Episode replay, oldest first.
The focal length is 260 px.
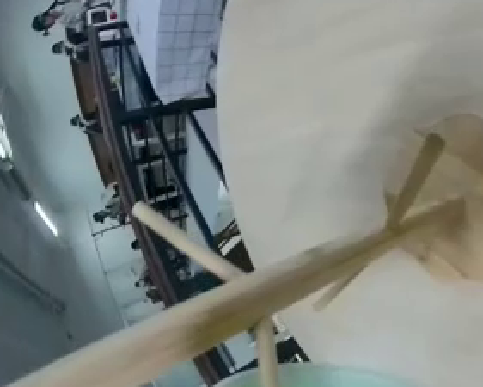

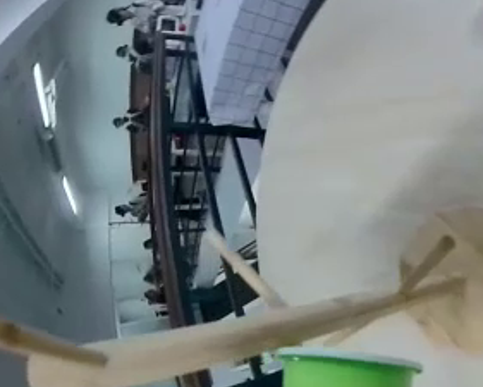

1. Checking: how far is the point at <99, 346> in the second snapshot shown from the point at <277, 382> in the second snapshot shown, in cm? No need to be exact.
Approx. 85 cm
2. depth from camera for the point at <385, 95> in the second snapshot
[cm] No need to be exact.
Approx. 32 cm
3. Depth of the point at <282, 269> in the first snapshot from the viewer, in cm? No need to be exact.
Approx. 12 cm
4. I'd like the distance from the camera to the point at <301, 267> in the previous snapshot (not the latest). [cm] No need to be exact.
Approx. 12 cm
